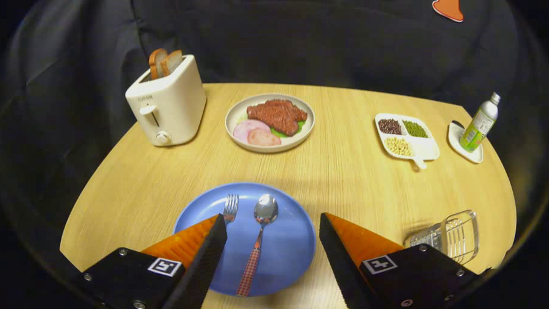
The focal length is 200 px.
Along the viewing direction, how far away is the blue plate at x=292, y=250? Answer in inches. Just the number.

9.7

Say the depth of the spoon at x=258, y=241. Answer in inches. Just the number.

10.2

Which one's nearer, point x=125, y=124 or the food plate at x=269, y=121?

food plate at x=269, y=121

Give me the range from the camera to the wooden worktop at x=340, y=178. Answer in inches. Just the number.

13.5

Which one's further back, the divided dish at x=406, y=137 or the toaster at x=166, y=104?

divided dish

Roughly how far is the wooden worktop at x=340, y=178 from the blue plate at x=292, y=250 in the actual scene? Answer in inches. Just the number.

6.7

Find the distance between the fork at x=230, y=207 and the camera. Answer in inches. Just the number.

11.8

